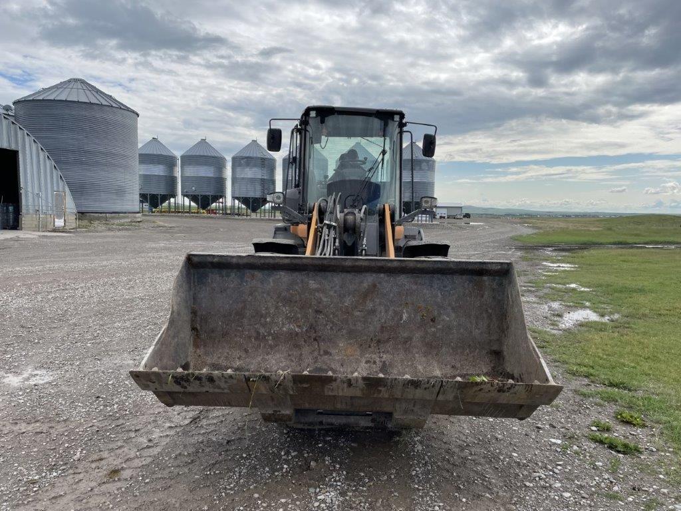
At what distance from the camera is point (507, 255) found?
17516 mm

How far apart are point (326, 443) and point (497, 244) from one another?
2117cm

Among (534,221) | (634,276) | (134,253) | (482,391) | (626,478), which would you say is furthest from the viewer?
(534,221)

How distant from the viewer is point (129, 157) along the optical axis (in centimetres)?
2856

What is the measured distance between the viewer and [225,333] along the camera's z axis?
3496 millimetres

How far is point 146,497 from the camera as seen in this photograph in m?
2.69

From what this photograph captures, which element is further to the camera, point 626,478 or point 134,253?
point 134,253

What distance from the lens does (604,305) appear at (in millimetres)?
8320

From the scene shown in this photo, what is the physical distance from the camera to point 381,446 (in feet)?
10.7

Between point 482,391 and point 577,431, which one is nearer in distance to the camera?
point 482,391

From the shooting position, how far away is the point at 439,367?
3.46 m

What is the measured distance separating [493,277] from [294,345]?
1.54 m

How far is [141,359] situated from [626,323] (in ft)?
21.9

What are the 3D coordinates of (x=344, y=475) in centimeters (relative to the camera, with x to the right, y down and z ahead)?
(3, 136, 291)

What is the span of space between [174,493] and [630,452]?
307 cm

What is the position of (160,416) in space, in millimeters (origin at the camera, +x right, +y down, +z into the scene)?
(-1419, 1267, 3727)

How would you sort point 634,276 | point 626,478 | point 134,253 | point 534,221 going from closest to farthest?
point 626,478
point 634,276
point 134,253
point 534,221

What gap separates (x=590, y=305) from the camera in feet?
27.4

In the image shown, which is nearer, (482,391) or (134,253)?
(482,391)

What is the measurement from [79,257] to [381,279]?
1221 centimetres

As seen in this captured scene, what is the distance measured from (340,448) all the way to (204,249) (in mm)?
14447

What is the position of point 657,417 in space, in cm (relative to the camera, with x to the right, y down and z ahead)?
(259, 132, 386)

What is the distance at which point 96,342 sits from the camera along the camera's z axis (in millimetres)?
5570
